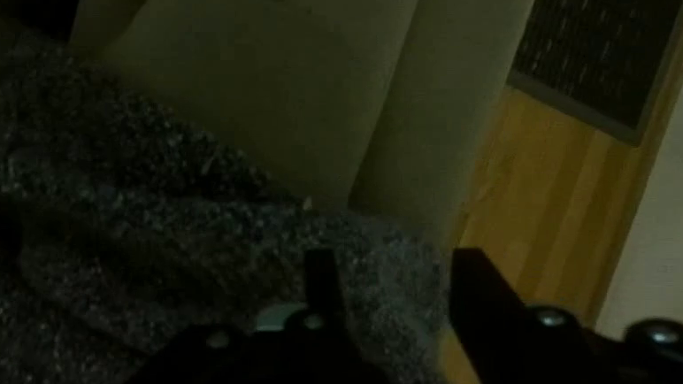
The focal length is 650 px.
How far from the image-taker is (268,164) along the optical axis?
22.4cm

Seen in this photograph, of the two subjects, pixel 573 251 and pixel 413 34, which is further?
pixel 573 251

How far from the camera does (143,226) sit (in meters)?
0.191

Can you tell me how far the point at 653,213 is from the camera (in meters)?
1.271

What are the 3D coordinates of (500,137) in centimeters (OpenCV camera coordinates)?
(26.5, -9.1, 113.0)

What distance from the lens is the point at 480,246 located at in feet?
3.763

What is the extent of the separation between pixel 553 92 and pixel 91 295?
110.2cm

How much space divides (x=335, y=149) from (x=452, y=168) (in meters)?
0.067

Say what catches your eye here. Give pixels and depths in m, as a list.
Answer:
- bare armrest [277,67]: 0.226 m

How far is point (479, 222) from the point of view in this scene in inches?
44.80

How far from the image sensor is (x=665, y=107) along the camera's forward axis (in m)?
1.305

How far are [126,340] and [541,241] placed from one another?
1.105 metres

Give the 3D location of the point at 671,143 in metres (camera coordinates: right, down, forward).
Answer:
(0.611, -0.089, 1.282)

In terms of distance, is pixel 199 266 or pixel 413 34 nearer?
pixel 199 266

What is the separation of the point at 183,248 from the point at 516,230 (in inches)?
41.21

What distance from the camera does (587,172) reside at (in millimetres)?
1234

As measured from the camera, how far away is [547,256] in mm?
1223

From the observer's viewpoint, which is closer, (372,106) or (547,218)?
(372,106)
